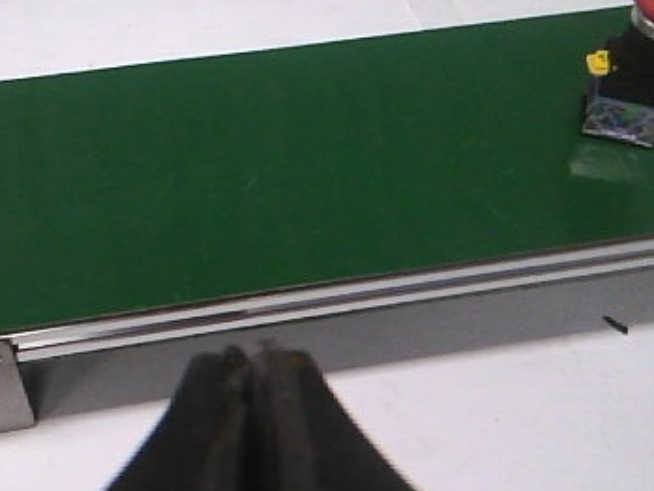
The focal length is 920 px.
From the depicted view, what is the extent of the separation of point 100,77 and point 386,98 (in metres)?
0.14

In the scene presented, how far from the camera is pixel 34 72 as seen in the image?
0.54 metres

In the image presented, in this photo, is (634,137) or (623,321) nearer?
(634,137)

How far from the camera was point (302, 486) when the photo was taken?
0.09 m

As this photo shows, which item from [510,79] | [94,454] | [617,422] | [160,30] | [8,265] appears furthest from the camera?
[160,30]

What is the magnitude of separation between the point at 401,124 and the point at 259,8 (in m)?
0.20

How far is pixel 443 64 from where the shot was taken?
0.46 meters

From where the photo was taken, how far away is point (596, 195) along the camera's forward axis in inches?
16.31

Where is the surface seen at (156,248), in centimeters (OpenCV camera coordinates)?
(-7.1, 0.1, 38.1)

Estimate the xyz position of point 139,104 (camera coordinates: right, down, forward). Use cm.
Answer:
(-9.0, -6.8, 43.4)

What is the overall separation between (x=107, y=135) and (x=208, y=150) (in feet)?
0.16

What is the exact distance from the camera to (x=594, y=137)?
0.44 m

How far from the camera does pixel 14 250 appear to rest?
14.77 inches

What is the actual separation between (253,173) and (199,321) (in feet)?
0.25

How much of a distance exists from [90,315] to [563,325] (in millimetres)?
229

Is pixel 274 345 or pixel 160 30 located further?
pixel 160 30

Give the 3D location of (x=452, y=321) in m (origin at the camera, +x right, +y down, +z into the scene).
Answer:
(0.060, 0.036, 0.454)

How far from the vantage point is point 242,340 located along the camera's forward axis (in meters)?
0.43

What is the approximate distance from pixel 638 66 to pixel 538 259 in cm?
9.6

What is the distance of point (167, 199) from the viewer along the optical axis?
398 mm

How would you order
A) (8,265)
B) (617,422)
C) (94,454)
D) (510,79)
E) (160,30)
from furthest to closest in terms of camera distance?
(160,30) → (510,79) → (617,422) → (94,454) → (8,265)

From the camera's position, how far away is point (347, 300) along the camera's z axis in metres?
0.38

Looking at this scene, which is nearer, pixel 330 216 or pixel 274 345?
pixel 330 216
